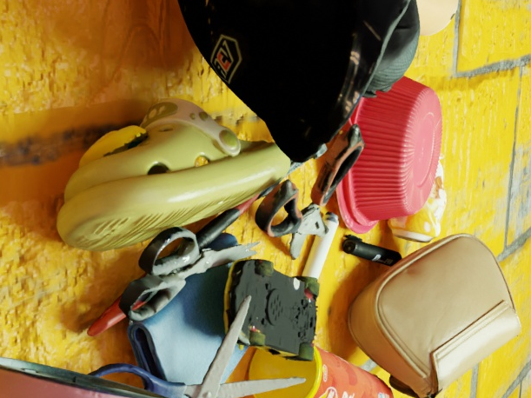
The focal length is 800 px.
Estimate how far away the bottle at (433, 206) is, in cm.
94.3
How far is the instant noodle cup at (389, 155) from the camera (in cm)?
84.3
